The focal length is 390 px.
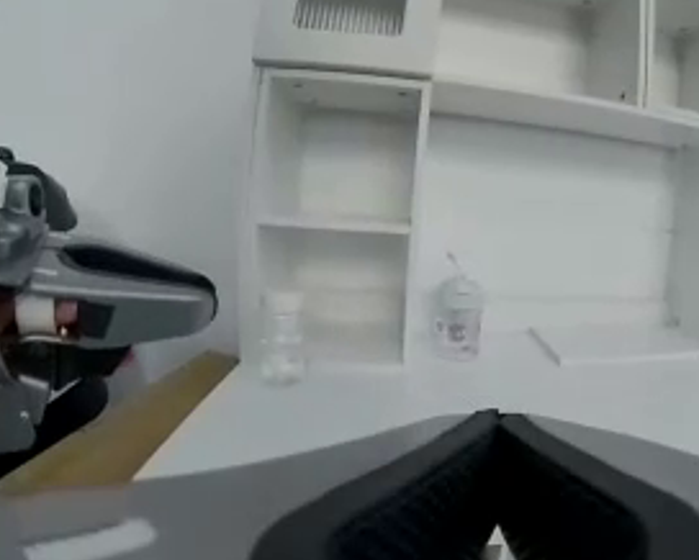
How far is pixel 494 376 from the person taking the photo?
640 millimetres

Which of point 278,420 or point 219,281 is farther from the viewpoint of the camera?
point 219,281

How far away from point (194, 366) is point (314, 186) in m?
0.465

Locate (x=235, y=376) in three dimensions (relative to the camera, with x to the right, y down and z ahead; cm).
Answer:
(-18.8, 15.5, 66.3)

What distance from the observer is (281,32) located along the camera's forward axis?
1.887ft

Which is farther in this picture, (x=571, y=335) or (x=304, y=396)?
(x=571, y=335)

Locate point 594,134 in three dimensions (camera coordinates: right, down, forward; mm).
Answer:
(557, -342, 737)

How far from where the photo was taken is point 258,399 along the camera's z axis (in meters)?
0.590

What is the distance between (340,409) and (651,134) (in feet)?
2.724

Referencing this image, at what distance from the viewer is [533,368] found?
2.155 feet

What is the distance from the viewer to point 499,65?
74.7 cm

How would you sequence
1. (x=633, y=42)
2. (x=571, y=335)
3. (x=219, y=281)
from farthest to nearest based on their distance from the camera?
(x=219, y=281) → (x=571, y=335) → (x=633, y=42)

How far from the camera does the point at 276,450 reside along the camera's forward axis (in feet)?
1.540

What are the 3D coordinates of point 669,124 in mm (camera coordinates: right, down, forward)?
(596, -299, 531)

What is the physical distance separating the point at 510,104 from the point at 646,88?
0.864ft

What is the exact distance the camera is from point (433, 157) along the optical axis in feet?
2.693

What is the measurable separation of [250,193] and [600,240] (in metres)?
0.768

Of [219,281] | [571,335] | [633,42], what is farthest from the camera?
[219,281]

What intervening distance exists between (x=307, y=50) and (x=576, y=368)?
73.0 cm

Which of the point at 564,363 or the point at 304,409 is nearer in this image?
the point at 304,409

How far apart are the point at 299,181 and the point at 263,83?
0.283 metres

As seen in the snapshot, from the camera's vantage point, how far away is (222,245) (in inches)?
36.56

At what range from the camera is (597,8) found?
2.059ft
